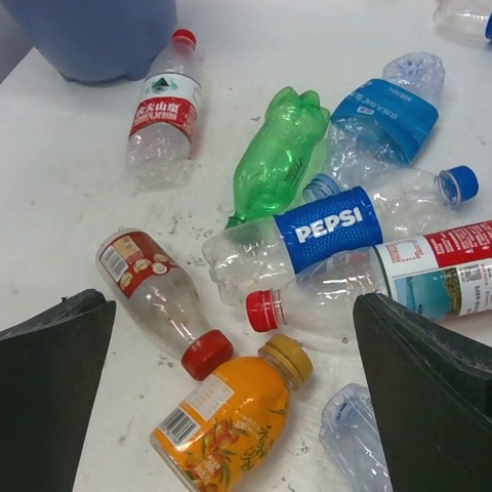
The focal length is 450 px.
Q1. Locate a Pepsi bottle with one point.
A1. <328, 226>

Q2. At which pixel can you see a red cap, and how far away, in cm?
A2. <207, 355>, 33.5 centimeters

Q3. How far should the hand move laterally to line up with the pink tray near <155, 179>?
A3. not in view

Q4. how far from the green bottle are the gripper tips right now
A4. 28.3 centimeters

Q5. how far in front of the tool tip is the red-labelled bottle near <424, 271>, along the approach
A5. 9.9 centimeters

